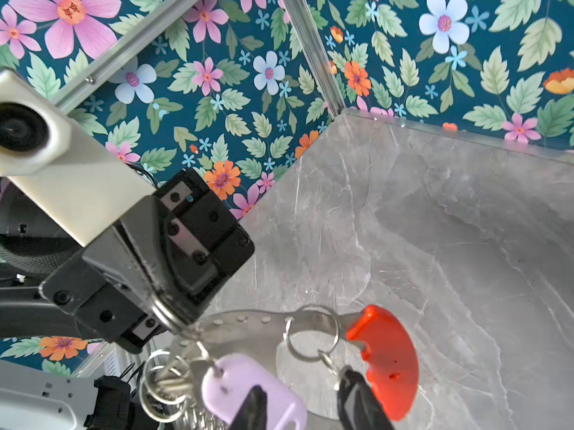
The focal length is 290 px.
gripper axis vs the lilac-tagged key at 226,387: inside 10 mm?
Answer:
nope
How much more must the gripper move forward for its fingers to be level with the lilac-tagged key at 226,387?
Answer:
16 mm or so.
